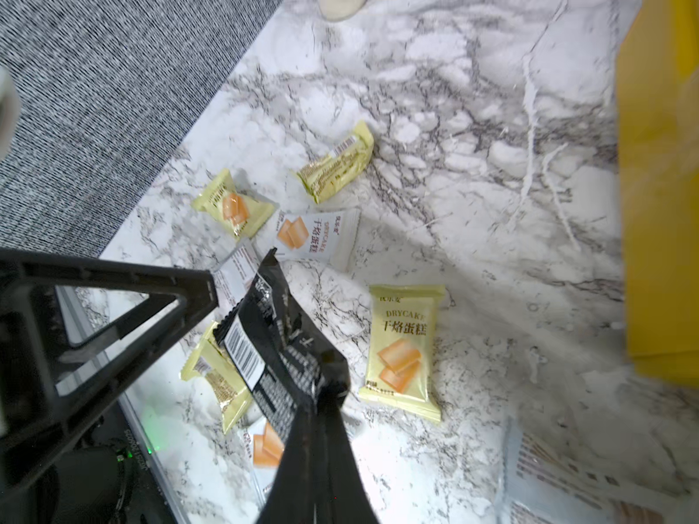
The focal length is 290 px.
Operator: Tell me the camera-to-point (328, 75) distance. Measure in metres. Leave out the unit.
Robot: 0.355
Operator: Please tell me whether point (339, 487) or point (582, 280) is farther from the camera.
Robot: point (582, 280)
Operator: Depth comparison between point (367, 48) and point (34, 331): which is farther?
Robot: point (367, 48)
